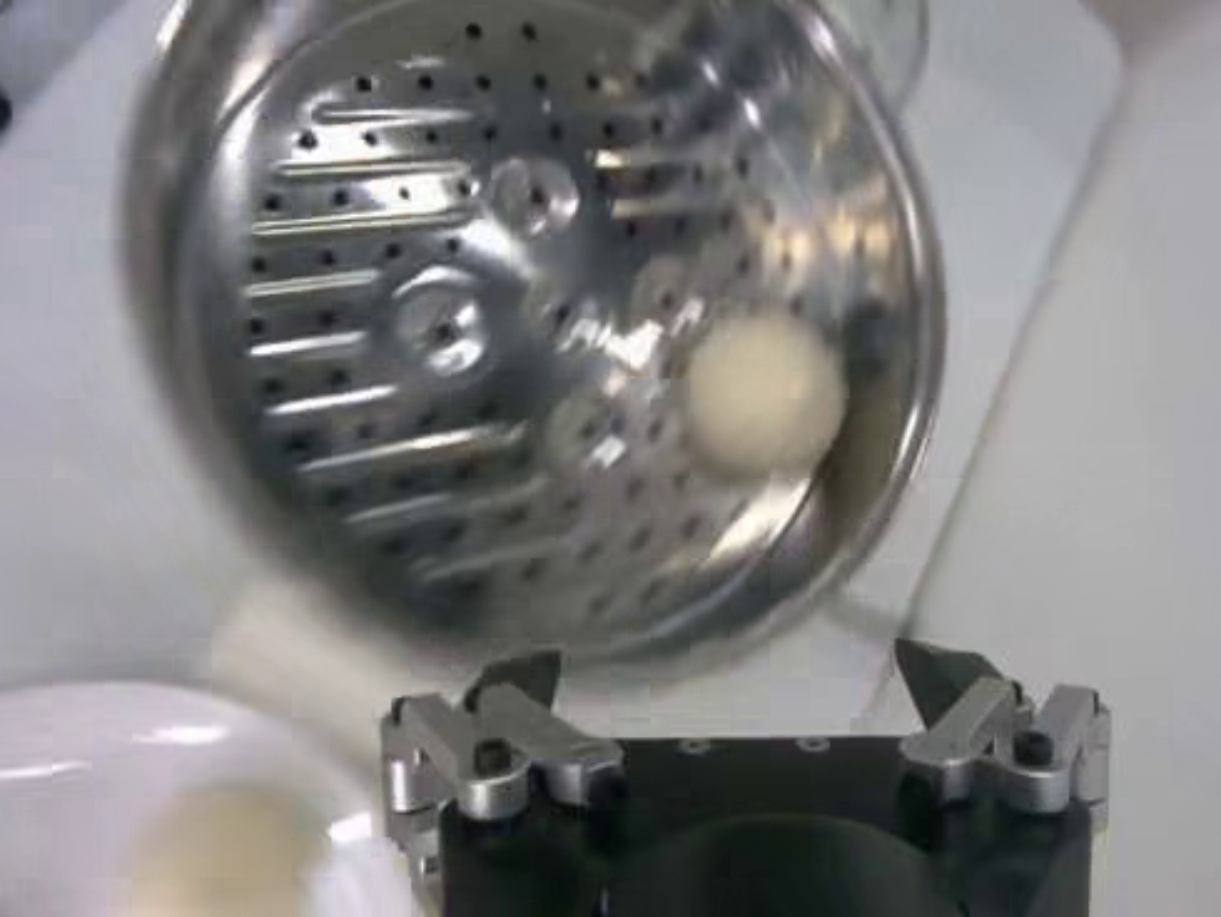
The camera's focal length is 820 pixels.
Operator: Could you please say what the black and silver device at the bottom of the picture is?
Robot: It is a robotic gripper with two fingers.
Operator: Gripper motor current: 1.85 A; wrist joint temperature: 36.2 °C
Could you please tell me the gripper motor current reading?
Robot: 1.85 A
Operator: width of the single bun near <766, 392>?
Robot: Around 7.1 cm
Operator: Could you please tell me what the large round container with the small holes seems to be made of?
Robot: Shiny metal
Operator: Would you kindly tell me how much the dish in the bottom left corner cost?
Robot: I'm sorry, but the photo can't show what that dish cost.
